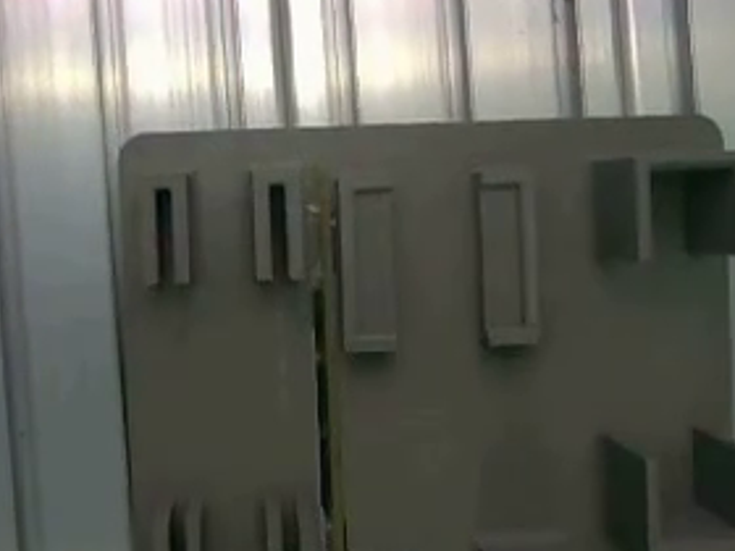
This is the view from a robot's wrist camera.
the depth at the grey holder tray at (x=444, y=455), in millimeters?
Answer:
363
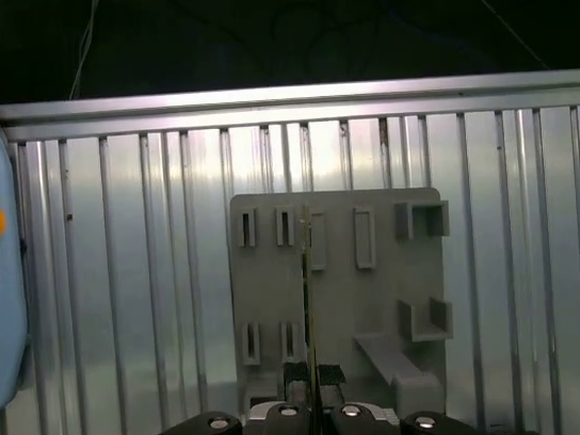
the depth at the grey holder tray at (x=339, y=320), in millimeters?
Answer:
414
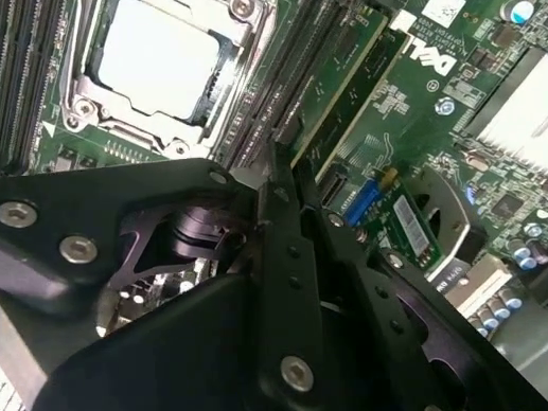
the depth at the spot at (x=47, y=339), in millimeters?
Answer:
66
